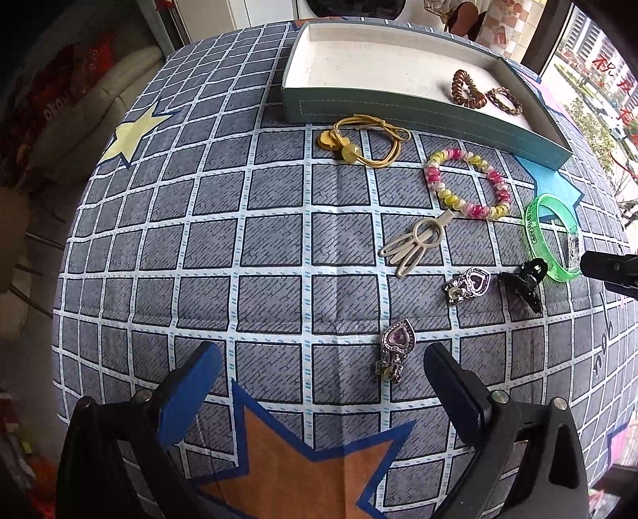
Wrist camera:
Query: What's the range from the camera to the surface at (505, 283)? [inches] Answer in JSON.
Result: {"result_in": 5}
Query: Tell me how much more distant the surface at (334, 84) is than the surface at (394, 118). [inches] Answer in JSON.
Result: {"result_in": 1}
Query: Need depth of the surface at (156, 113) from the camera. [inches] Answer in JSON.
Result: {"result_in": 8}
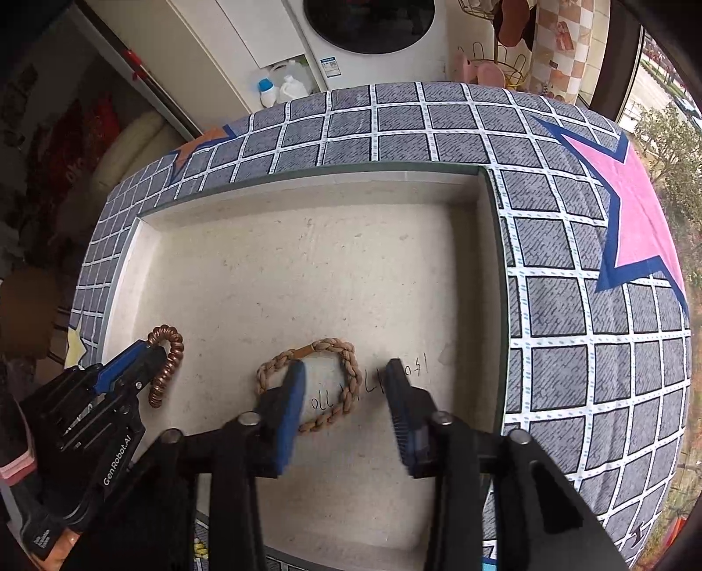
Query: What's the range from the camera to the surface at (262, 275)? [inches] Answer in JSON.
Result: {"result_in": 7}
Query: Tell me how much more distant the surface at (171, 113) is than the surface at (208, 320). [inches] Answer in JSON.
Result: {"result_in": 23}
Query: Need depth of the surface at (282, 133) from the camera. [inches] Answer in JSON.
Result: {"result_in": 8}
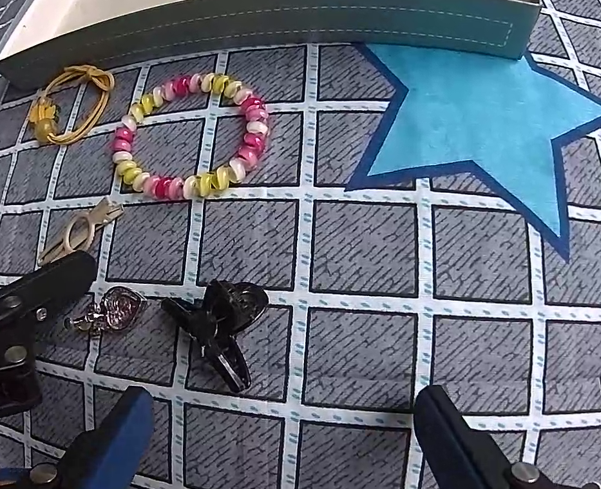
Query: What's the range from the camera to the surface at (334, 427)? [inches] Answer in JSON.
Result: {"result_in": 5}
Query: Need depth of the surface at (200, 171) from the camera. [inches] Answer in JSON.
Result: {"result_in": 6}
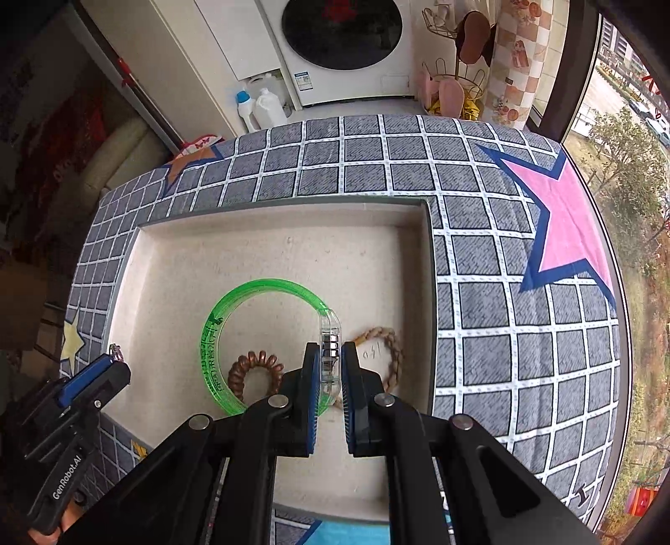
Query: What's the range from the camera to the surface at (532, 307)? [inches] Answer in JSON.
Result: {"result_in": 6}
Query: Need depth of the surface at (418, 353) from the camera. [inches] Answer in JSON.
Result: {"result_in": 6}
